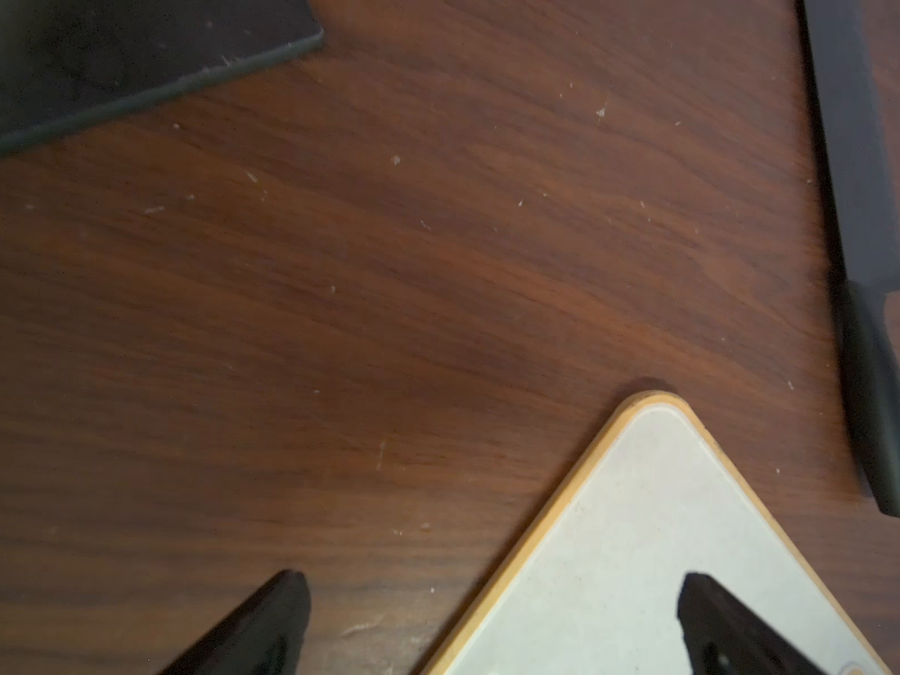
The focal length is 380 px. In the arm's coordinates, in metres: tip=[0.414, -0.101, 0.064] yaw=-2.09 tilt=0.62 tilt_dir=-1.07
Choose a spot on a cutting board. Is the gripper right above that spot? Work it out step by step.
Cutting board: at (655, 512)
Going straight down, the gripper lands at: (448, 509)
Error right in the picture ~ 0.094 m
Error up in the picture ~ -0.011 m
Picture right, in the arm's axes = (cos(yaw), sin(yaw)) = (cos(-2.09), sin(-2.09)) = (-0.496, -0.868)
Picture up, in the arm's axes = (-sin(yaw), cos(yaw)) = (0.868, -0.496)
Move = error right * picture right + error up * picture up = 0.094 * (-0.496, -0.868) + (-0.011) * (0.868, -0.496) = (-0.056, -0.076) m
Target = tip + move = (0.414, -0.101) + (-0.056, -0.076) = (0.358, -0.177) m
Distance to move = sqrt((-0.056)**2 + (-0.076)**2) = 0.094 m
Lined up (within 0.02 m)? 0.094 >= 0.02, so no
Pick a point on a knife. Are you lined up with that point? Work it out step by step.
Knife: at (854, 172)
Going straight down, the gripper lands at: (448, 509)
Error right in the picture ~ 0.235 m
Error up in the picture ~ 0.155 m
Picture right, in the arm's axes = (cos(yaw), sin(yaw)) = (cos(-2.09), sin(-2.09)) = (-0.496, -0.868)
Picture up, in the arm's axes = (-sin(yaw), cos(yaw)) = (0.868, -0.496)
Move = error right * picture right + error up * picture up = 0.235 * (-0.496, -0.868) + 0.155 * (0.868, -0.496) = (0.018, -0.281) m
Target = tip + move = (0.414, -0.101) + (0.018, -0.281) = (0.432, -0.382) m
Distance to move = sqrt(0.018**2 + (-0.281)**2) = 0.282 m
Lined up (within 0.02 m)? 0.282 >= 0.02, so no
